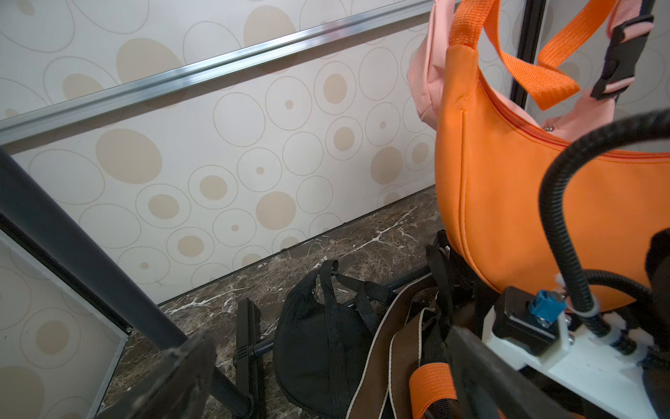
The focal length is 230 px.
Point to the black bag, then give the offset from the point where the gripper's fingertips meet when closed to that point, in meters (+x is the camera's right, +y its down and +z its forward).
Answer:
(319, 344), offset (-0.020, 0.149, 0.274)

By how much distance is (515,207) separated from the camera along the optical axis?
22.9cm

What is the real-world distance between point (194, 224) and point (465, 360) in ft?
2.008

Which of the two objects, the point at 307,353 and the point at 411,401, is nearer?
the point at 411,401

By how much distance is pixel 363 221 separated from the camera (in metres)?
0.654

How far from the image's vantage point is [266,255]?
66.3 cm

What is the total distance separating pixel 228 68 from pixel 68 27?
9.03 inches

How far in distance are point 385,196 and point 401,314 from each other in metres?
0.399

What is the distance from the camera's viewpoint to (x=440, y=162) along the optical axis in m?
0.229

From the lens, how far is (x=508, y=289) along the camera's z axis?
0.621 feet

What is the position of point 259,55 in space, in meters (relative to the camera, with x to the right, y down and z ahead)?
(-0.136, -0.269, 0.438)

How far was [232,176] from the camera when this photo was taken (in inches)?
21.50

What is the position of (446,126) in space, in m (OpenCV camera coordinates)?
(0.103, -0.070, 0.213)

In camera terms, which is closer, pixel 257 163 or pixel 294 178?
pixel 257 163

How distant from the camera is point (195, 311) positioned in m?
0.537

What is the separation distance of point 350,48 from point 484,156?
0.415m

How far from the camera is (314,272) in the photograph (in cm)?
43.6

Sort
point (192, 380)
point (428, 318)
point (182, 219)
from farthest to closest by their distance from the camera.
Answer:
point (182, 219) → point (428, 318) → point (192, 380)
